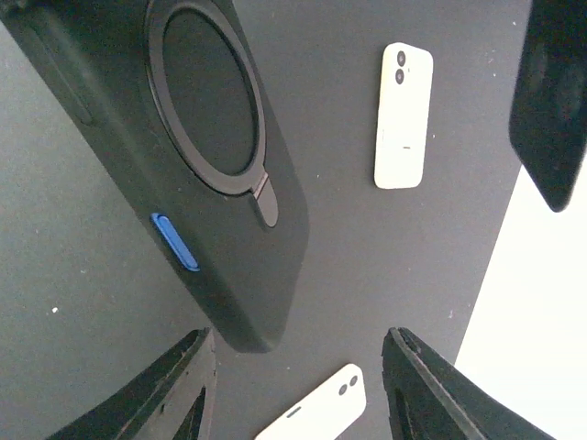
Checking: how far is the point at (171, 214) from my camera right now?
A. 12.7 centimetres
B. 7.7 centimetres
B
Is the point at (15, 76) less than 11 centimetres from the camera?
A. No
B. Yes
A
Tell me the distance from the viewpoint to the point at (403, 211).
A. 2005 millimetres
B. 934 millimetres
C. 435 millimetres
C
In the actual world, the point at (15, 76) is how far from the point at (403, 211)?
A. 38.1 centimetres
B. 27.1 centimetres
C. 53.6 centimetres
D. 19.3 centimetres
A
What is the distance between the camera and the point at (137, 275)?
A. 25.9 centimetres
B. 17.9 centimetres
A
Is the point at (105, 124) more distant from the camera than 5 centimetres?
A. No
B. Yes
B
